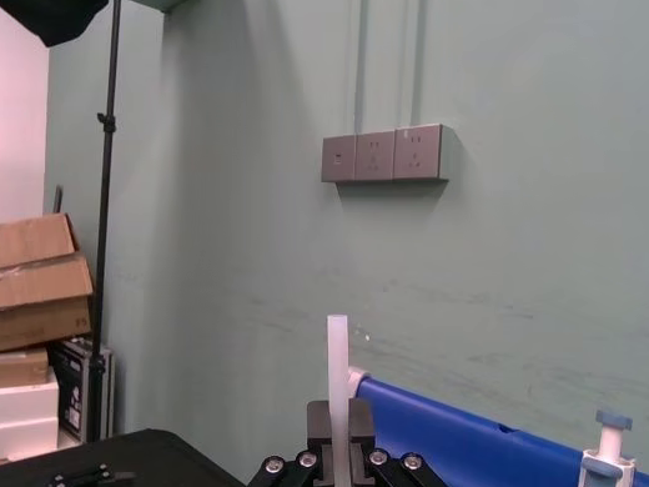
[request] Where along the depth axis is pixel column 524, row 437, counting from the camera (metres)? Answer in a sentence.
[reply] Pixel column 524, row 437 lies at roughly 0.34m from the camera.
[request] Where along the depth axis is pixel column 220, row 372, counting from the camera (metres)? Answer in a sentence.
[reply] Pixel column 220, row 372 lies at roughly 1.25m from the camera.
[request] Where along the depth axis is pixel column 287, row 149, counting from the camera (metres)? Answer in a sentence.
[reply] Pixel column 287, row 149 lies at roughly 1.07m from the camera.
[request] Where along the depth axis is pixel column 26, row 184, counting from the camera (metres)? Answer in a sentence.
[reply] Pixel column 26, row 184 lies at roughly 2.28m from the camera.
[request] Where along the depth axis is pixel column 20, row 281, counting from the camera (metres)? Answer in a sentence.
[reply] Pixel column 20, row 281 lies at roughly 1.57m from the camera.
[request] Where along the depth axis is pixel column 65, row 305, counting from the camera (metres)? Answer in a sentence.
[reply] Pixel column 65, row 305 lies at roughly 1.66m from the camera.
